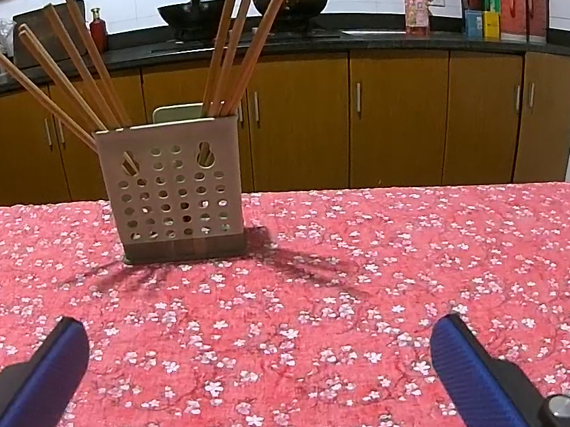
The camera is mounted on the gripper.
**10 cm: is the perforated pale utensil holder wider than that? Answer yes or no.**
yes

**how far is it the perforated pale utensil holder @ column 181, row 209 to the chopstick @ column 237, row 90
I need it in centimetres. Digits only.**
12.5

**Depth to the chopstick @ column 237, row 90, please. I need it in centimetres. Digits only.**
34.5

